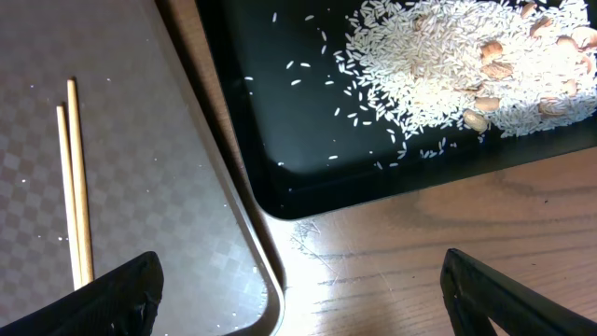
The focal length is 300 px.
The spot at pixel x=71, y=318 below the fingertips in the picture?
yes

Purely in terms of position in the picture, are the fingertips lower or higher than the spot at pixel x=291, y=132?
lower

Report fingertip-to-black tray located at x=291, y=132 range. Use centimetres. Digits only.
15

